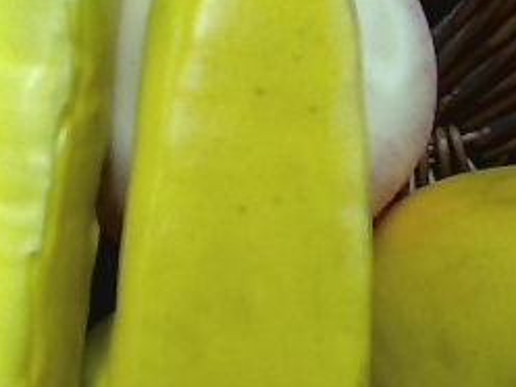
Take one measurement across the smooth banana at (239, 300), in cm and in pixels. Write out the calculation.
True size ≈ 3.6 cm
Opposite edges: (118, 289), (369, 313)
Apparent size = √((369 - 118)² + (313 - 289)²) = 252 px
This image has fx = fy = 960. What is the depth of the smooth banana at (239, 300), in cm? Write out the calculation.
Distance = focal length · true size / apparent size = 960 · 3.6 / 252 = 13.7 cm
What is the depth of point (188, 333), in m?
0.134
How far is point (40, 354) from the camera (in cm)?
14.6
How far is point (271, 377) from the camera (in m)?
0.134
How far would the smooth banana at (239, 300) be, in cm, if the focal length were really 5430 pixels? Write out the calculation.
Distance = focal length · true size / apparent size = 5430 · 3.6 / 252 = 77.6 cm
